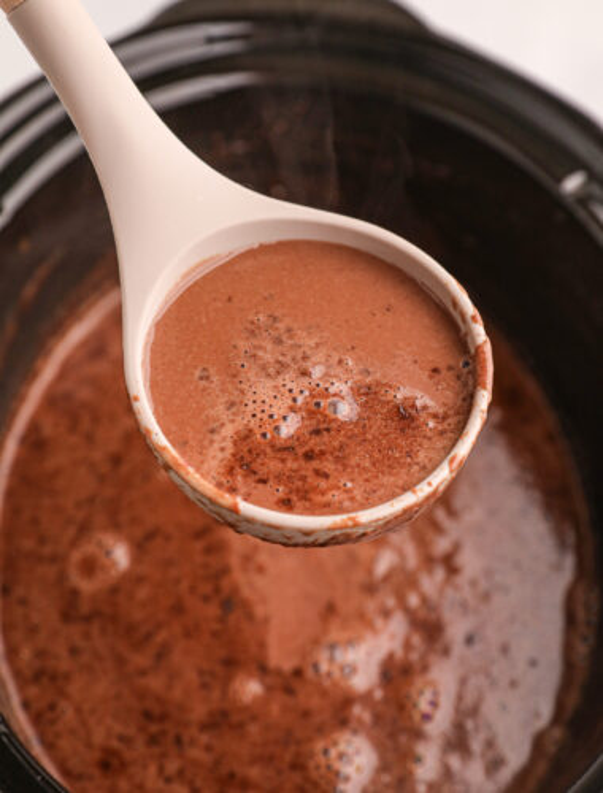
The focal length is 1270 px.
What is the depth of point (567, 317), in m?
0.393
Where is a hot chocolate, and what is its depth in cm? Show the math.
Pixel: (308, 378)
Edge pixels: (149, 352), (470, 403)
Apparent size = sqrt((470 - 149)^2 + (403 - 352)^2) = 325 px
True size: about 7.9 cm
Distance from the camera = focal length * true size / apparent size = 1270 * 7.9 / 325 = 30.9 cm
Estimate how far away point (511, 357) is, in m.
0.429
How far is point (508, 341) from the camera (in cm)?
42.9
